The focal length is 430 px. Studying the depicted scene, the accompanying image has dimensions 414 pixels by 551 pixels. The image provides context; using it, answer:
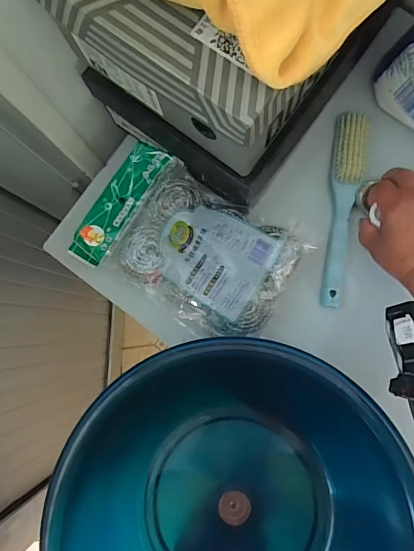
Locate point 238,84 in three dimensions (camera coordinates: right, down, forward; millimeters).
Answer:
(21, -128, 287)

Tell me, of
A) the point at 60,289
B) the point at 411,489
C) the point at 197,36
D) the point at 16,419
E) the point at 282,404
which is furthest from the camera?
the point at 60,289

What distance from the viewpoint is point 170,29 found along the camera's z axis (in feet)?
0.97

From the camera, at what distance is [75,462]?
15.49 inches

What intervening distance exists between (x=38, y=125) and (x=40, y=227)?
21.1 centimetres

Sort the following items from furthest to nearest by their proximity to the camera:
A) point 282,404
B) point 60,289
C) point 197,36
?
point 60,289 > point 282,404 > point 197,36

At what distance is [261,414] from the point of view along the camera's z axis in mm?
483

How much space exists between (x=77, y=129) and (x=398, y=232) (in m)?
0.37

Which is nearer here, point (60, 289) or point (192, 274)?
point (192, 274)

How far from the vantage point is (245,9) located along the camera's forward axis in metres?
0.25

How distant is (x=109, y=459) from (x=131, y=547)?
104 millimetres

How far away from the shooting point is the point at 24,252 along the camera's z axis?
0.63m

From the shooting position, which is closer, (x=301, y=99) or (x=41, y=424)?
(x=301, y=99)

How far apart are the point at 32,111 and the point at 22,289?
1.420ft

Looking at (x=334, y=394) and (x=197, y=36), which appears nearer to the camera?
(x=197, y=36)

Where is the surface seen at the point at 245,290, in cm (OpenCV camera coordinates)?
(4.0, 1.6, 45.2)

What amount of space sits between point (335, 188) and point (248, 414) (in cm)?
27.8

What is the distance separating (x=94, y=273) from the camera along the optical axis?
513mm

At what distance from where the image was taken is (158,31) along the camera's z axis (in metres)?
0.29

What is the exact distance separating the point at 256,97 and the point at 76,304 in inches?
27.39

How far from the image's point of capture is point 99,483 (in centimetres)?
42.4

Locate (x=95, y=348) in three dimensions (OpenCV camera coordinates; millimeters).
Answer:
(-241, 159, 930)

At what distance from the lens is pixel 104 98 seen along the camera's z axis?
0.45 meters
